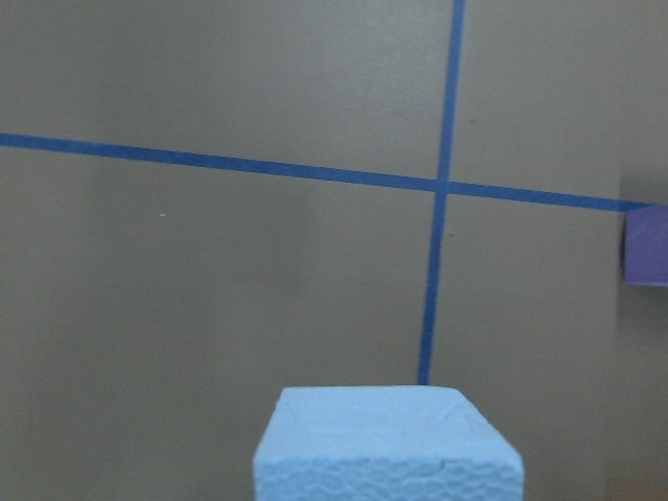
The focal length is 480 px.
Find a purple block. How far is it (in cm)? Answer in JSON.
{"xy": [645, 255], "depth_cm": 39.9}
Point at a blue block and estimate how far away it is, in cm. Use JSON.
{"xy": [347, 443], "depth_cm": 11.7}
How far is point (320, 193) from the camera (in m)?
0.387
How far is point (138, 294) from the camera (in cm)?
36.7
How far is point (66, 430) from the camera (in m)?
0.354
